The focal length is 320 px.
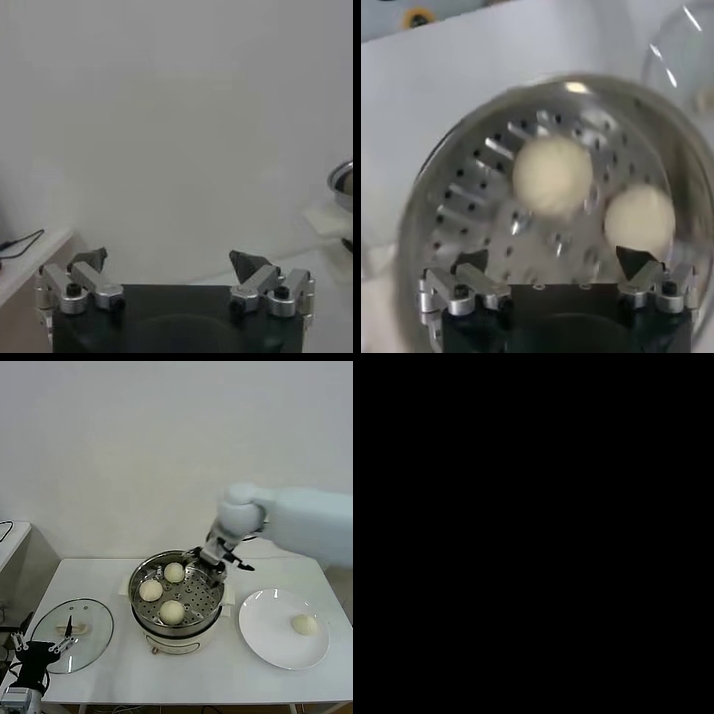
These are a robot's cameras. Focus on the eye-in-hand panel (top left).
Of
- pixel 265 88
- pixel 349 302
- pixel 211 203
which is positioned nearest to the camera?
pixel 349 302

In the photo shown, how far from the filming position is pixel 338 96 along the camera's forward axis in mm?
637

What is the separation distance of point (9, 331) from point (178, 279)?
466 mm

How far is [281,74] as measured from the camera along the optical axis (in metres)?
0.636

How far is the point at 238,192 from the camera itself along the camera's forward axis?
68.4cm

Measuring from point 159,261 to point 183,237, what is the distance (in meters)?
0.081

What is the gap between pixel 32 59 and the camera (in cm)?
65.9

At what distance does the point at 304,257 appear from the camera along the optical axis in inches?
26.51

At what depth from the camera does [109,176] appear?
693mm

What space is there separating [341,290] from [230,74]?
0.444 m

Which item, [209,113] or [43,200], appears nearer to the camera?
[209,113]

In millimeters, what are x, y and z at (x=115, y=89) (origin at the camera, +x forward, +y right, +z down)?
(661, -130, -183)

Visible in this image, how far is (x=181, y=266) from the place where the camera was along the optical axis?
0.719 m

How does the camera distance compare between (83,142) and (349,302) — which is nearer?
(349,302)

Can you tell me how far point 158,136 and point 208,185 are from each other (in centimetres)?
14.9

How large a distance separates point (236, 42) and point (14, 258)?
1.995 feet

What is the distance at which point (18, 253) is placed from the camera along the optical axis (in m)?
0.617

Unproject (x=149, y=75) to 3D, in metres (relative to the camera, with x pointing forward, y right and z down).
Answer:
(0.652, -0.058, -0.209)

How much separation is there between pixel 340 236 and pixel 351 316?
0.221 m

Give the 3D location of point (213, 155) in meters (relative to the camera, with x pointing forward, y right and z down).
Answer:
(0.673, 0.076, -0.045)

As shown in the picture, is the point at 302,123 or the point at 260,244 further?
the point at 260,244

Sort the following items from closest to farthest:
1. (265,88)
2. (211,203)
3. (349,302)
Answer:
1. (349,302)
2. (265,88)
3. (211,203)

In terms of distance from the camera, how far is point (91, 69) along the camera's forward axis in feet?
2.153
